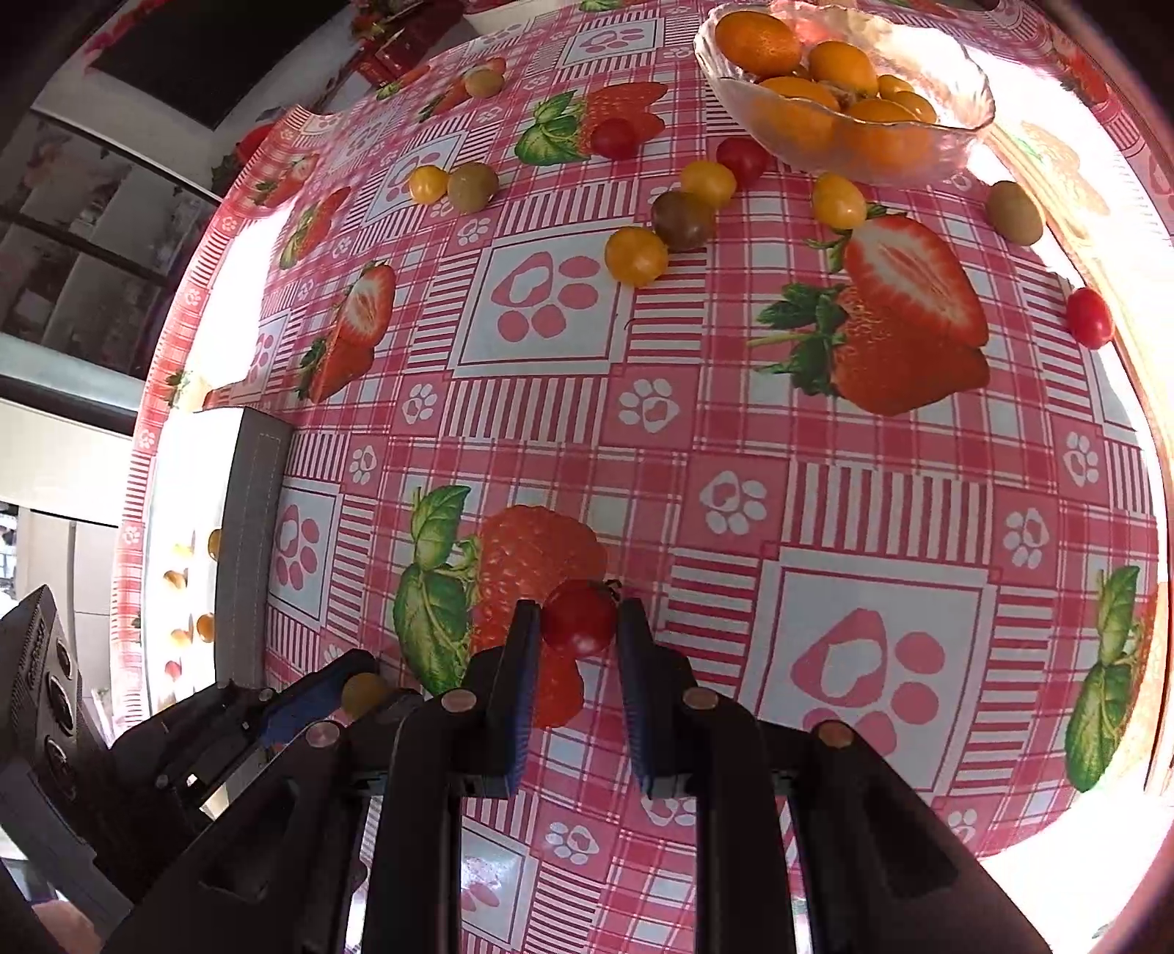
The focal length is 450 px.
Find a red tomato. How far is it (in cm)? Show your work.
Position in the image: (580, 607)
Endpoints: (578, 580), (578, 657)
Apparent size = 657 - 580 = 77 px
True size ≈ 2.2 cm
Depth = focal length · true size / apparent size = 450 · 2.2 / 77 = 12.9 cm
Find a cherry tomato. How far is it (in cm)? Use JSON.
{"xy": [739, 153], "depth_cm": 12.3}
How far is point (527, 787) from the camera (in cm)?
13.4
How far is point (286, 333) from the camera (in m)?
0.25
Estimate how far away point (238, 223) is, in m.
0.32
